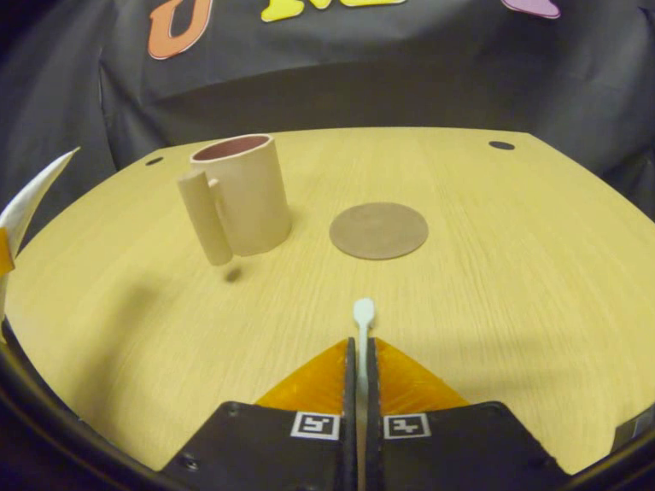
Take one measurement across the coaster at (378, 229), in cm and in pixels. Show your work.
Physical size: about 9.5 cm
Edge pixels: (330, 235), (428, 227)
Apparent size = sqrt((428 - 330)^2 + (235 - 227)^2) = 98 px
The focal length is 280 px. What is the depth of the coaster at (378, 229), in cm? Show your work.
Distance from the camera = focal length * physical size / apparent size = 280 * 9.5 / 98 = 27.1 cm
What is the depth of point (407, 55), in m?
0.50
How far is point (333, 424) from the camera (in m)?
0.06
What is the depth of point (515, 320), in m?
0.16
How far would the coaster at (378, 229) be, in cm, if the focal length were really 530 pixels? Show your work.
Distance from the camera = focal length * physical size / apparent size = 530 * 9.5 / 98 = 51.4 cm
